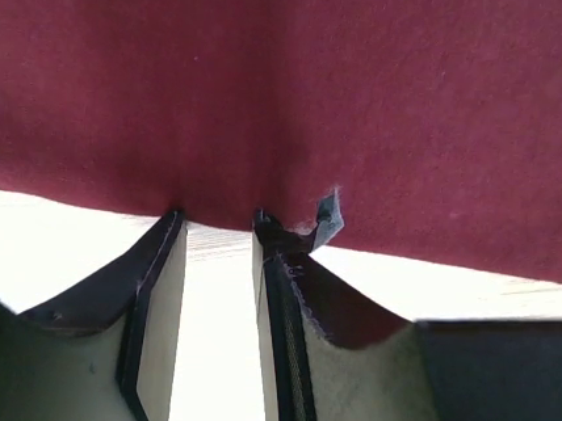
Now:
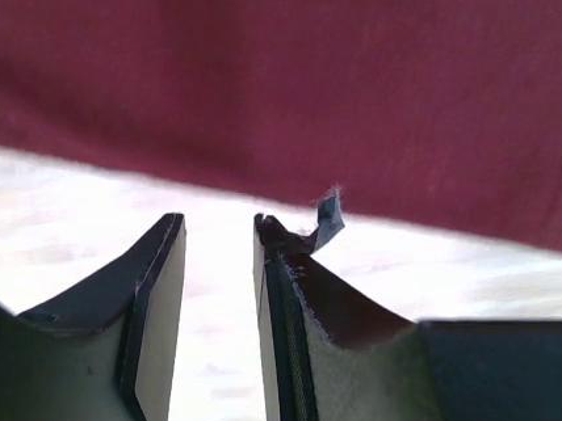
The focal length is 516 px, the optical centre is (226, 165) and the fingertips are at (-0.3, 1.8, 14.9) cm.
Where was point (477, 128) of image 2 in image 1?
[532, 135]
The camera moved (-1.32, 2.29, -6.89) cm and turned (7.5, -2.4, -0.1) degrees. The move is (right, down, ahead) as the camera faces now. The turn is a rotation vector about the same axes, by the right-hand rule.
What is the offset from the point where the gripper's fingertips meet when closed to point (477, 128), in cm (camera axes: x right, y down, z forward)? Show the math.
In image 1: (532, 135)
Lens distortion: small
Without the rotation = (532, 135) rotated by (-7.5, 2.4, 0.1) degrees = (562, 203)
Shift in x = 562 − 477 = 85 px
Pixels from centre = 562 − 226 = 336 px
Depth = (focal length × move right − pixels from centre × move ahead) / shift = (516 × (-1.32) − 336 × (-6.89)) / 85 = (-681.12 − (-2315.04)) / 85 = 1633.92 / 85 = 19.2 cm
Right of the camera = (x − centre x) × depth / focal length = (477 − 226) × 19.2 / 516 = 9.3 cm
Down from the camera = (y − centre y) × depth / focal length = (128 − 165) × 19.2 / 516 = -1.4 cm
Offset = (right, down, depth) − fingertips = (9.3, -1.4, 19.2) − (-0.3, 1.8, 14.9) = (9.6, -3.2, 4.3) cm
Between the fingers? no
